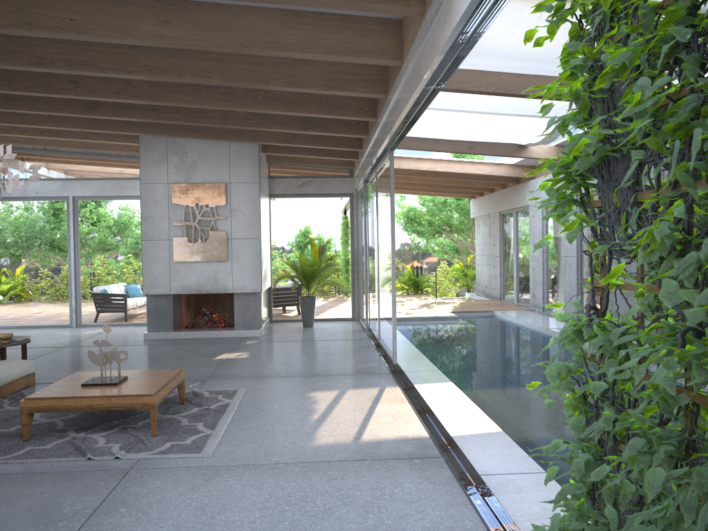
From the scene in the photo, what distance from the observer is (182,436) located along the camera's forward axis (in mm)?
4857

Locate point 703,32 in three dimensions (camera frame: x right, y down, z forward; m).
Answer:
(0.72, -0.48, 1.26)

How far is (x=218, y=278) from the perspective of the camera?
10.7 meters

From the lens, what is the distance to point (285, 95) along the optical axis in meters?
7.73

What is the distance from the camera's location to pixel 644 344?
55.8 inches

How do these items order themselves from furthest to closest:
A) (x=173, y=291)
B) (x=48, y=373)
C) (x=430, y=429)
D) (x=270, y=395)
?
(x=173, y=291) → (x=48, y=373) → (x=270, y=395) → (x=430, y=429)

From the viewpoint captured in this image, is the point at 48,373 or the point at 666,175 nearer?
the point at 48,373

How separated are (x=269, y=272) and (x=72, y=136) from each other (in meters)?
4.35

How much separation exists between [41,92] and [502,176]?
1109 cm

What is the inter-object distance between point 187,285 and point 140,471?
675cm

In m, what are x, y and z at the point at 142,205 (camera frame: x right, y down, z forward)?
(-3.64, -1.03, 10.55)

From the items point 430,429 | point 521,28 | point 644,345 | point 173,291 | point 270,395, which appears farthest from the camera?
point 173,291

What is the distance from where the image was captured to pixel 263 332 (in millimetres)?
11170

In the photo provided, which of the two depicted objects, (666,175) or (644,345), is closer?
(644,345)

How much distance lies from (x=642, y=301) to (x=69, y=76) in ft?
25.6

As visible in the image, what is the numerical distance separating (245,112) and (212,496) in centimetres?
635

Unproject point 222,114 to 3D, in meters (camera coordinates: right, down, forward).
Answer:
(-1.90, -2.18, 8.84)

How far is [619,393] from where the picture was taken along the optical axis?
166 centimetres

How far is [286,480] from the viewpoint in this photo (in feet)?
12.8

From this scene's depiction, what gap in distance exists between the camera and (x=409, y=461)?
4226 mm

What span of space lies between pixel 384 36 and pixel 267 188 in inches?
280

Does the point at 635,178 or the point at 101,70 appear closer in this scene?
the point at 635,178

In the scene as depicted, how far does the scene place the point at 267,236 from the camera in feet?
39.5
